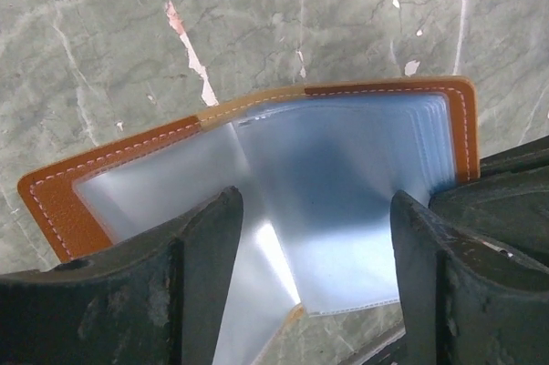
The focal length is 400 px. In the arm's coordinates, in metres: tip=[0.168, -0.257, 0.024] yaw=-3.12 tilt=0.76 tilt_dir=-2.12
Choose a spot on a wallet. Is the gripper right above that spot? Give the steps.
Wallet: at (319, 147)
Spot straight below the gripper: (314, 195)
Gap right in the picture ≈ -0.002 m
Gap up in the picture ≈ 0.021 m
Picture right, in the arm's axes = (cos(yaw), sin(yaw)) = (cos(-3.12), sin(-3.12)) = (-1.000, -0.022)
Picture up, in the arm's axes = (-sin(yaw), cos(yaw)) = (0.022, -1.000)
Move = gap right × picture right + gap up × picture up = -0.002 × (-1.000, -0.022) + 0.021 × (0.022, -1.000) = (0.002, -0.021) m
Target = tip + move = (0.168, -0.257) + (0.002, -0.021) = (0.170, -0.278) m
Distance to move = √(0.002² + (-0.021)²) = 0.021 m
Lined up (within 0.02 m)? 0.021 ≥ 0.02, so no
